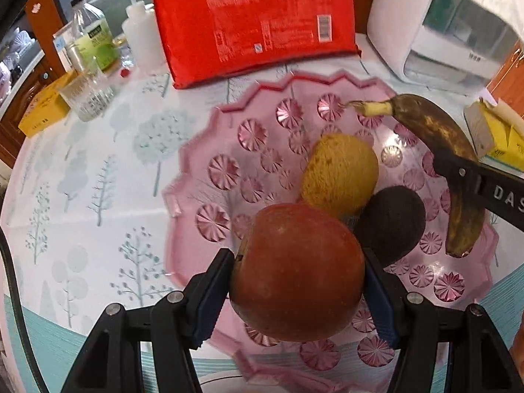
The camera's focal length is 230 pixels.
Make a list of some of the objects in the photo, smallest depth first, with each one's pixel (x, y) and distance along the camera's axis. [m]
brown banana: [435, 128], 0.137 m
white squeeze bottle: [140, 30], 0.227 m

